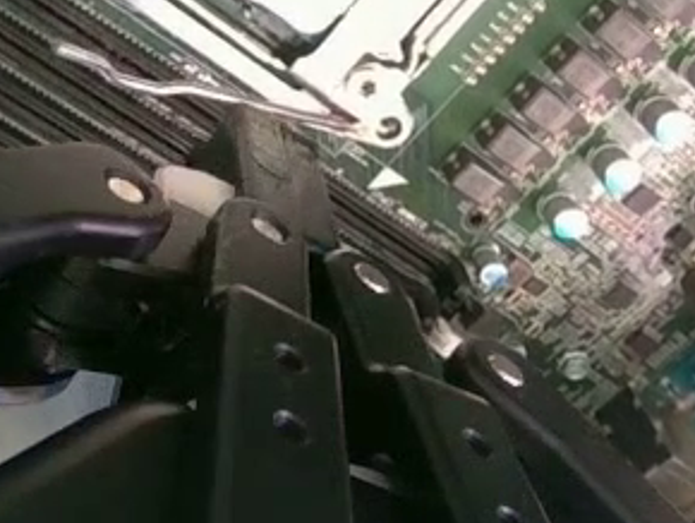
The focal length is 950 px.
Q: How far do you reckon pixel 588,277 is from pixel 511,413 in inches? Reply in plain English.
A: Close to 5.2 inches.
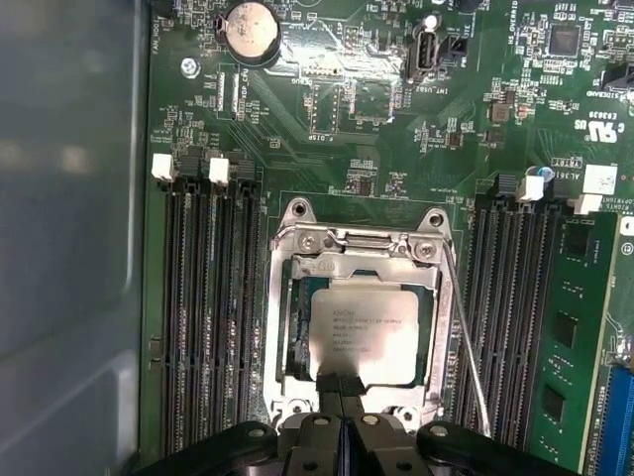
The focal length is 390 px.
Q: How far do you reckon pixel 598,15 is from pixel 515,82 in inches? Reply in plain English.
A: Close to 1.6 inches.
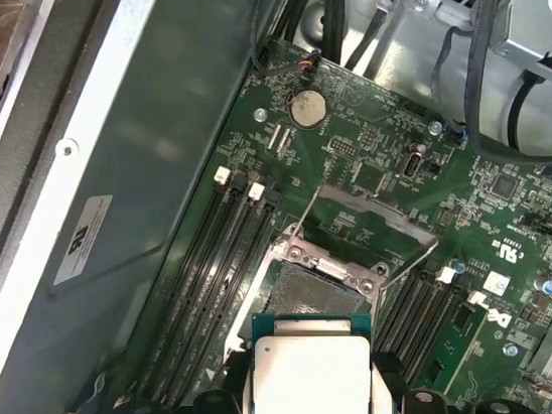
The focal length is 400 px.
Q: How far do you reckon pixel 328,325 is from pixel 214,54 in inches? Reply in plain English.
A: Close to 4.7 inches.
